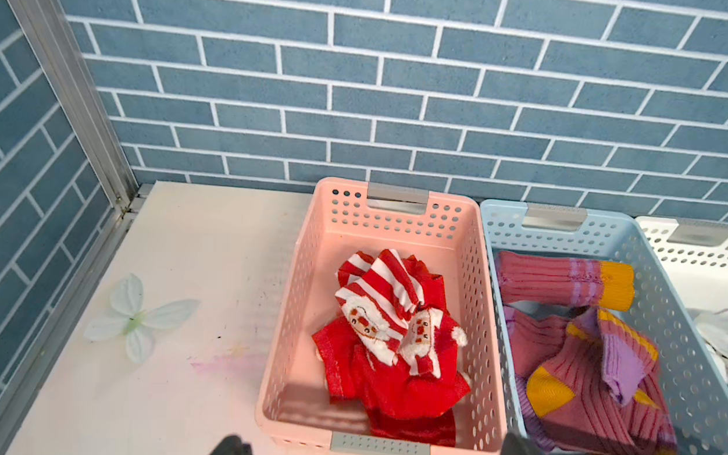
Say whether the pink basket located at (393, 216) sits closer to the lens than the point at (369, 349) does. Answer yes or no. No
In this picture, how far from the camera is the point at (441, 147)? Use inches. 21.7 in
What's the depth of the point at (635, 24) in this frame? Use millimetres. 420 mm
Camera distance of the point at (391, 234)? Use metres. 0.551 m
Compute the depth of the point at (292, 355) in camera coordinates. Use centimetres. 43.7 cm
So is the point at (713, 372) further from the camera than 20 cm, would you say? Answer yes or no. Yes
